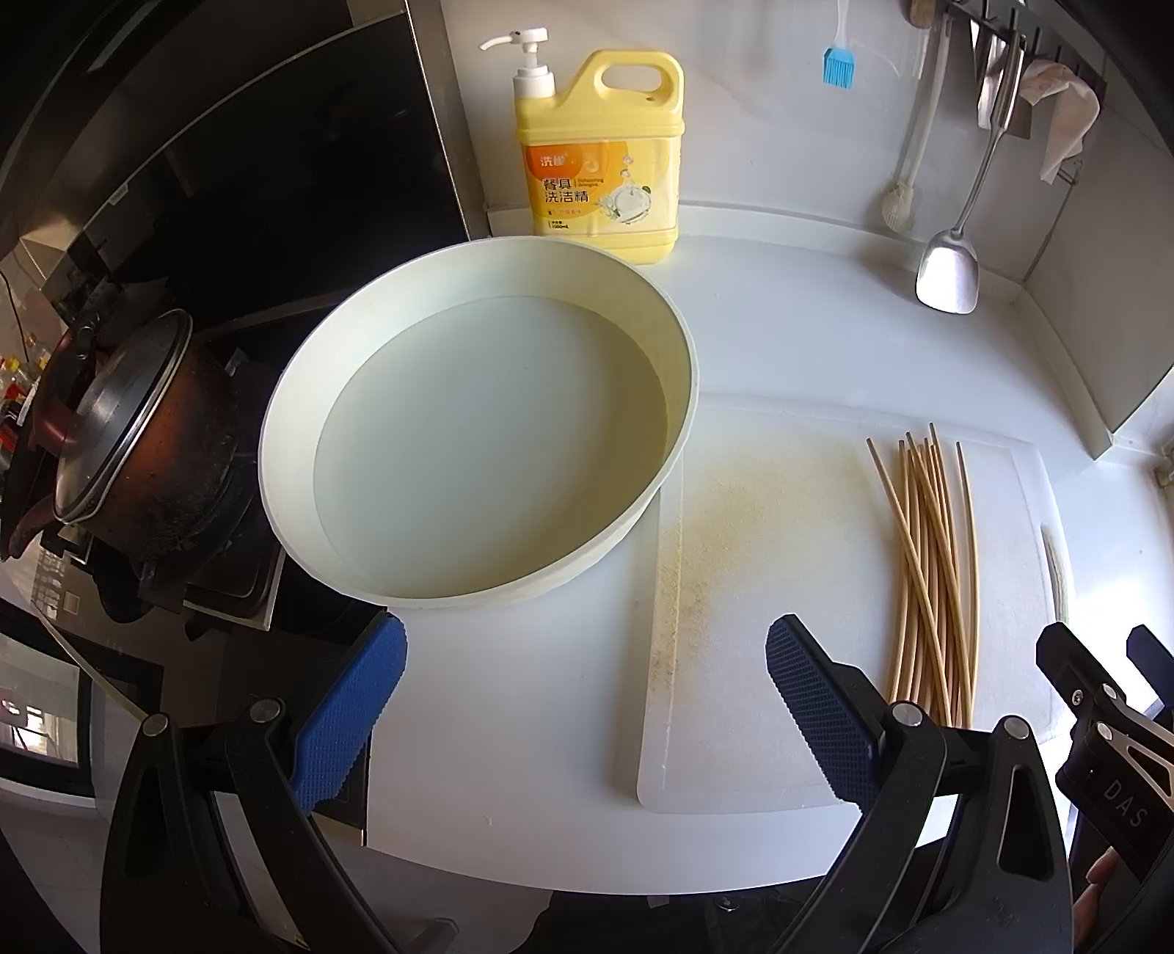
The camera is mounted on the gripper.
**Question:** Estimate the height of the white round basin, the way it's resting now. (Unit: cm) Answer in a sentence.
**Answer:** The white round basin stands 7.3 cm high.

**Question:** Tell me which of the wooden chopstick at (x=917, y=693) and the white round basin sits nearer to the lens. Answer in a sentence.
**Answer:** Between the wooden chopstick at (x=917, y=693) and the white round basin, the one closer to the camera is the wooden chopstick.

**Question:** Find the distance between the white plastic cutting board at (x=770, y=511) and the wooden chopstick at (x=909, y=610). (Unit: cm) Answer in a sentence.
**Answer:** The Euclidean distance from the white plastic cutting board at (x=770, y=511) to the wooden chopstick at (x=909, y=610) measures 11.6 cm.

